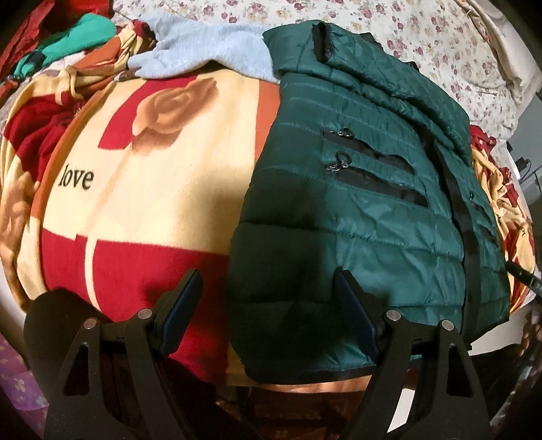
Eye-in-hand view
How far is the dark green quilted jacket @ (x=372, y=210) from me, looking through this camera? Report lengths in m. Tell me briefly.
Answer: Around 0.136m.
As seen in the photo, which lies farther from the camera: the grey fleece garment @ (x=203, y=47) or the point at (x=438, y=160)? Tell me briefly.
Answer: The grey fleece garment @ (x=203, y=47), I'd say.
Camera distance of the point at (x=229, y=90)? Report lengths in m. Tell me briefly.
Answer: The camera is 0.197m from the point at (x=229, y=90).
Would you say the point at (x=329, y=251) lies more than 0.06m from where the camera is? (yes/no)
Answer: yes
